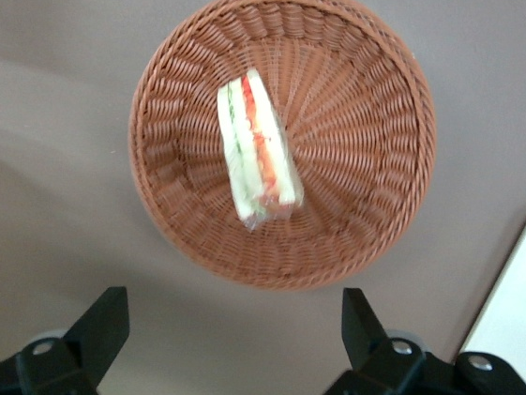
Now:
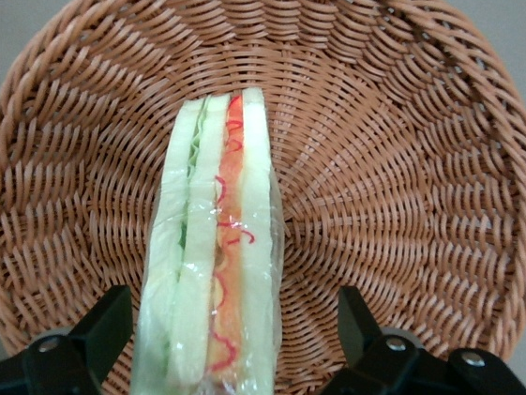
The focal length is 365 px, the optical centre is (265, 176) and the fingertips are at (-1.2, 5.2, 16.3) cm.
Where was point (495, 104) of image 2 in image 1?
[392, 54]
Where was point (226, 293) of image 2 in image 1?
[264, 163]
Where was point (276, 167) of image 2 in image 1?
[277, 108]
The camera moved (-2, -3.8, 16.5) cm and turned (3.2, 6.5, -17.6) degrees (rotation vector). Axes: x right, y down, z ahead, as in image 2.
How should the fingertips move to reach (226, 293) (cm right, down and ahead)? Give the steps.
Match in image 1: (264, 163)
Lens distortion: small
Corrected for the turn = (264, 163) rotated by (-3.2, -6.5, 17.6) degrees = (224, 177)
Shift in y = 177 - 293 = -116 px
Pixels from centre = 177 - 176 = 1 px
Depth = (focal length * move down - pixels from centre * move ahead) / shift = (365 * (-3.8) - 1 * 16.5) / (-116) = (-1387 - 16.5) / (-116) = -1403.5 / (-116) = 12.1 cm
Right of the camera = (x - centre x) * depth / focal length = (226 - 265) * 12.1 / 365 = -1.3 cm
Down from the camera = (y - centre y) * depth / focal length = (293 - 176) * 12.1 / 365 = 3.9 cm
From the fingertips = (right, down, depth) - fingertips = (-1.3, 3.9, 12.1) - (-1.2, 5.2, 16.3) = (-0.1, -1.3, -4.2) cm
Is that point where the fingertips would close? no
